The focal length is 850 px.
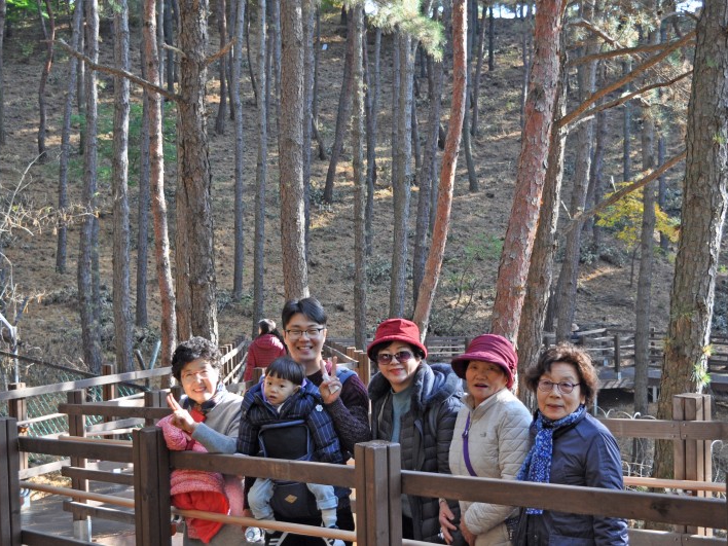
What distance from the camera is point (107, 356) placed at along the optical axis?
22.1 meters

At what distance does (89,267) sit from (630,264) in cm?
2282

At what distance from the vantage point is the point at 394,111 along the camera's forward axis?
28.1 m

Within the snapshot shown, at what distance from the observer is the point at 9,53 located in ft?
144

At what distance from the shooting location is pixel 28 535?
4.73m

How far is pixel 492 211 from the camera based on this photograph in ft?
116

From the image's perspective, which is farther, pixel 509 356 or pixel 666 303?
pixel 666 303

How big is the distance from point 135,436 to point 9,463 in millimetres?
1097

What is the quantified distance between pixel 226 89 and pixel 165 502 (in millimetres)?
37275

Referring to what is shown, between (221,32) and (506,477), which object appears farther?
(221,32)

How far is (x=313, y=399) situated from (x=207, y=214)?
619 centimetres

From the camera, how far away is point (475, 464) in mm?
3717

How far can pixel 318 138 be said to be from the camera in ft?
118

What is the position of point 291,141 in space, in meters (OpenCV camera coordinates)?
(-0.96, -1.73, 11.26)

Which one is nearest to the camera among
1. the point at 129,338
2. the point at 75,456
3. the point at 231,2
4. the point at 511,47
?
the point at 75,456

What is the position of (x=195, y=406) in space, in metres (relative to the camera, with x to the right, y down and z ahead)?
(-0.88, 0.70, 4.48)

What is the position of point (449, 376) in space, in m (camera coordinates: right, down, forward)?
(0.41, 0.50, 4.12)

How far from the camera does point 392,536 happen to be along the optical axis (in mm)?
3407

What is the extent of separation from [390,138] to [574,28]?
2493 cm

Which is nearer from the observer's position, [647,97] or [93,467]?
[93,467]

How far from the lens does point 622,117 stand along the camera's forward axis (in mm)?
46213

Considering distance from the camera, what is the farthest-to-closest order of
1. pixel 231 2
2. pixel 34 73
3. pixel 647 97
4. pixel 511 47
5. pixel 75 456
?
pixel 511 47 > pixel 34 73 > pixel 231 2 > pixel 647 97 > pixel 75 456

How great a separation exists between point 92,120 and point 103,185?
12.9m
